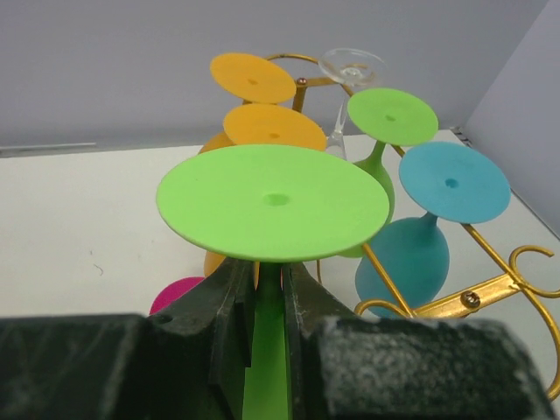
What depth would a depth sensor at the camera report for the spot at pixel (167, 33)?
58.7 cm.
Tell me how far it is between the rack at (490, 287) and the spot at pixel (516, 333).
47.7 cm.
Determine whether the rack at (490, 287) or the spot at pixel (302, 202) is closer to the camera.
The spot at pixel (302, 202).
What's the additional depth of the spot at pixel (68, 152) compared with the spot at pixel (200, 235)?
58.0 cm.
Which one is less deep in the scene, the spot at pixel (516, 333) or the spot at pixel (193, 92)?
The spot at pixel (516, 333).
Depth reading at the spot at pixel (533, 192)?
84.2 cm.
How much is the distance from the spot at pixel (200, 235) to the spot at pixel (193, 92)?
66.3 cm.
